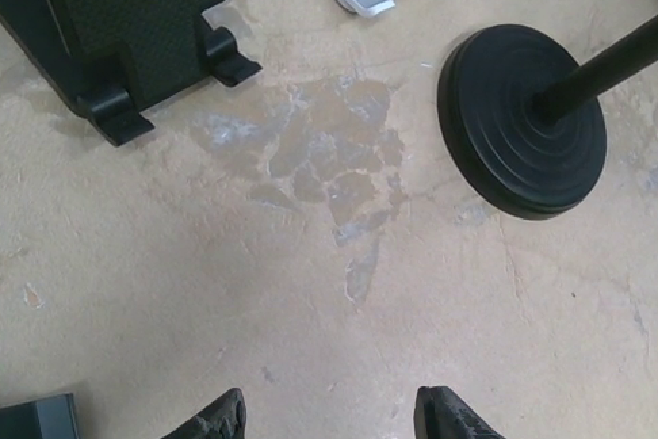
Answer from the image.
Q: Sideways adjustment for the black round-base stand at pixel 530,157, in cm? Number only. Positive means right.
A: 9.3
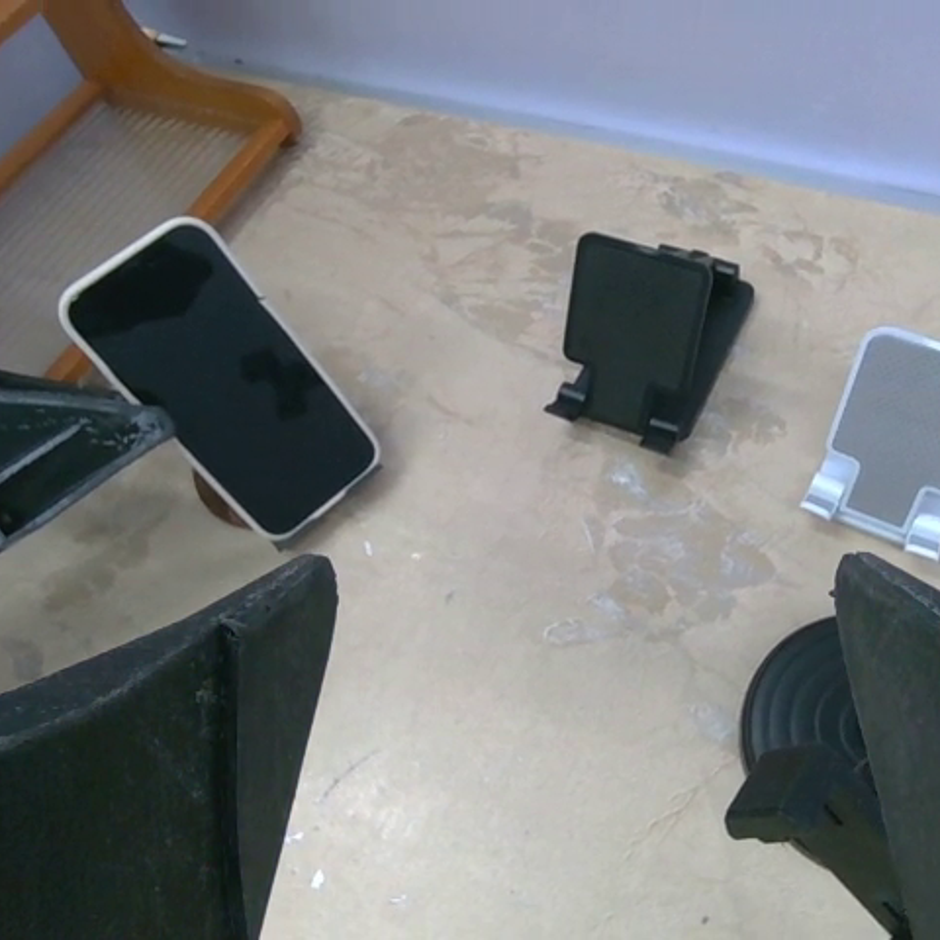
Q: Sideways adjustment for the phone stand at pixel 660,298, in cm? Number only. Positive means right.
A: 3.3
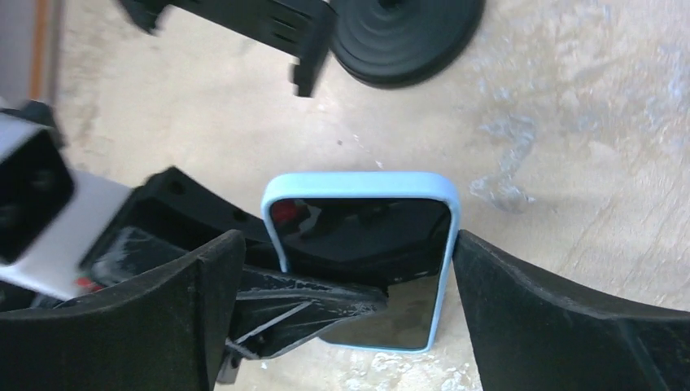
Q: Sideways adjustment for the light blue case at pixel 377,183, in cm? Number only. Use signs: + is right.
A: 1.1
